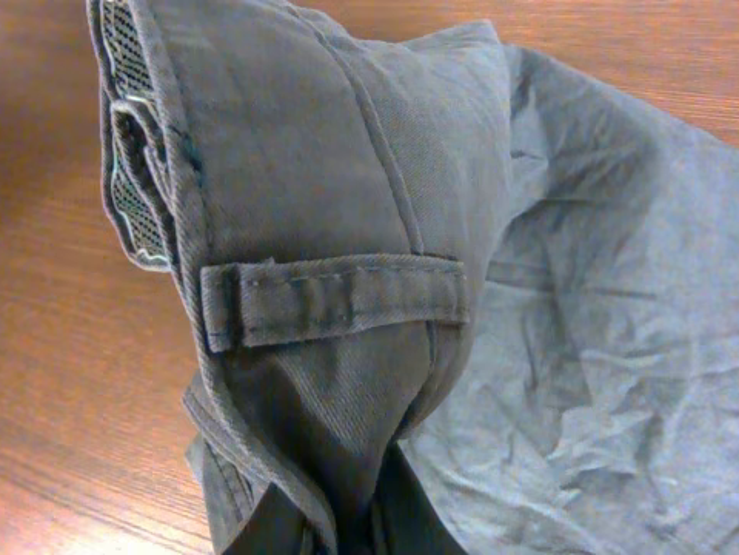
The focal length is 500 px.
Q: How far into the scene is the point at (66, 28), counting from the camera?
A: ~41.8 cm
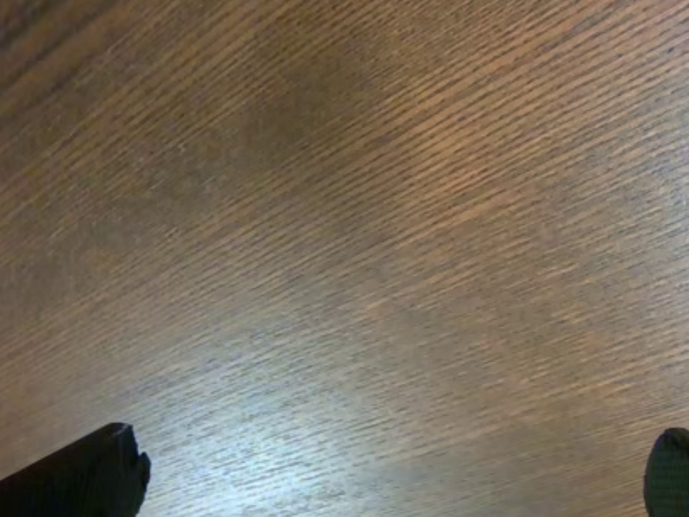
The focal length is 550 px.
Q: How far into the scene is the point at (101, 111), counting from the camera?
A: ~19.0 cm
